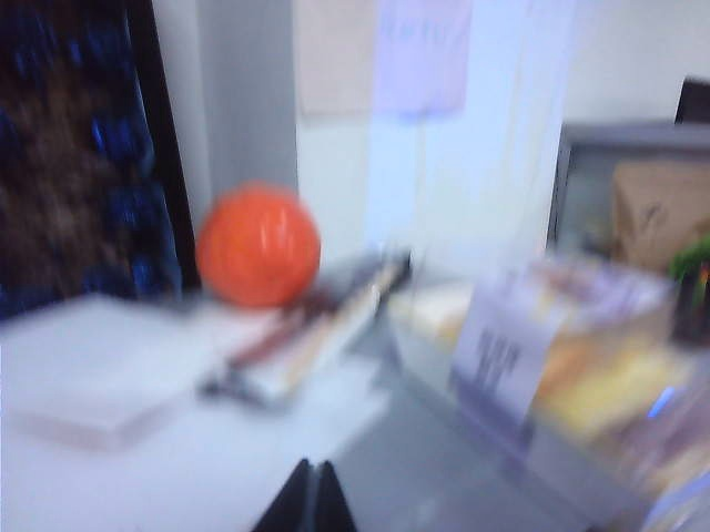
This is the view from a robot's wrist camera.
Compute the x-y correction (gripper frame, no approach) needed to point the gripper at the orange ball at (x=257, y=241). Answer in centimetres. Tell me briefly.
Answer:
Shift 5.3 cm left and 4.6 cm down.
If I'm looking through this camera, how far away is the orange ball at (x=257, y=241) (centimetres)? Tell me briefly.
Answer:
Approximately 28.6 cm.
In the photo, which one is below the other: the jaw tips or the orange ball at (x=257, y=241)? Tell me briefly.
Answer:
The jaw tips appear below the orange ball at (x=257, y=241) in the photo.
